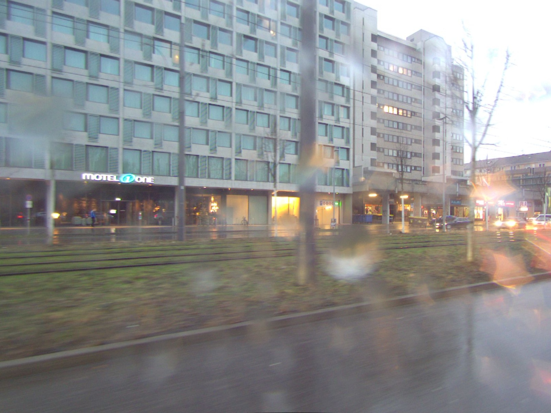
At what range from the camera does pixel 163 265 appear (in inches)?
307

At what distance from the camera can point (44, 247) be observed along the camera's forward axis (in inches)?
449

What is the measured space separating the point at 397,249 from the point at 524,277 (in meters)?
4.14

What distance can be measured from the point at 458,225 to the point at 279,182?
3375cm

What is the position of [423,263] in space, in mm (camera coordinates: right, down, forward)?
(3664, 1366, 8189)

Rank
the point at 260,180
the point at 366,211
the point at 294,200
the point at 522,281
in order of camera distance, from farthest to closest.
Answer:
the point at 366,211 → the point at 260,180 → the point at 522,281 → the point at 294,200

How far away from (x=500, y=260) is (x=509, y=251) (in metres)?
3.19

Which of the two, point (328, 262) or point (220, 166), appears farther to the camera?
point (220, 166)

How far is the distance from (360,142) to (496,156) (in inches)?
1325

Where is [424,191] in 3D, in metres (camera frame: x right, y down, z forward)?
(23.80, -2.30, 52.99)

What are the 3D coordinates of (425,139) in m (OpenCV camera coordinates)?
(32.14, -13.89, 71.22)

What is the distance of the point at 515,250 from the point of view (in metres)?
11.2

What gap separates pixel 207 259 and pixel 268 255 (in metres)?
1.63

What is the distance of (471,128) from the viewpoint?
847 cm

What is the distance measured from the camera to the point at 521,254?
9.93 meters

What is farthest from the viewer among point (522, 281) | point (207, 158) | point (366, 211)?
point (366, 211)

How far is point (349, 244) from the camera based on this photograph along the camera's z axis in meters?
12.3

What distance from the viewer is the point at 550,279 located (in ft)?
22.9

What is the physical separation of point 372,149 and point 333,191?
18.3 meters

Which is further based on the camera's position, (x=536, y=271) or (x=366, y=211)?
(x=366, y=211)

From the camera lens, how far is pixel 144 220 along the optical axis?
1455 inches

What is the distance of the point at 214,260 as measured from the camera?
333 inches

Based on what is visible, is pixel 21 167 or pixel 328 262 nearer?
pixel 328 262
